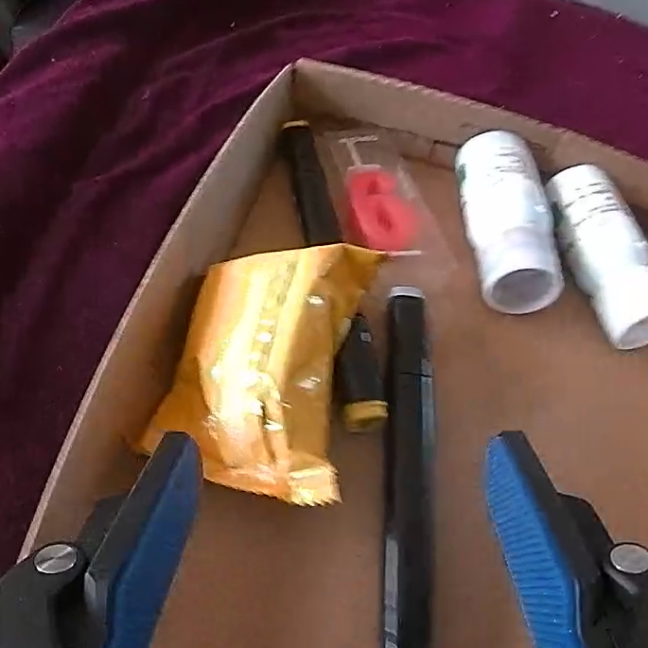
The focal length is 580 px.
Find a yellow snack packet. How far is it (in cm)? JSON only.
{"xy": [270, 322], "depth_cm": 15.9}
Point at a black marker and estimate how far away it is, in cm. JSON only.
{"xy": [411, 403], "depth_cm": 17.2}
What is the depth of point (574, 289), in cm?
22.4
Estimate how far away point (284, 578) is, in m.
0.150
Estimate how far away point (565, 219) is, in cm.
22.4
